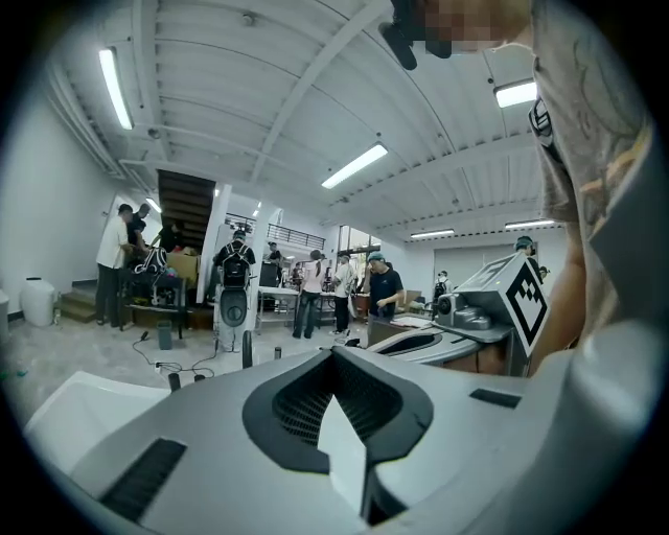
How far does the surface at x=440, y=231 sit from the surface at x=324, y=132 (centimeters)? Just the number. 365
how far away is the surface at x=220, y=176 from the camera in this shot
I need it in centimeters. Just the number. 212
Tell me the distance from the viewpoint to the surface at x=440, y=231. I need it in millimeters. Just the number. 3631
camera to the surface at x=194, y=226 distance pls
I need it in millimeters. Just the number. 2769
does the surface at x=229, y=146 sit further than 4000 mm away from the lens No
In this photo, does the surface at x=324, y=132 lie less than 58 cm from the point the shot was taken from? No
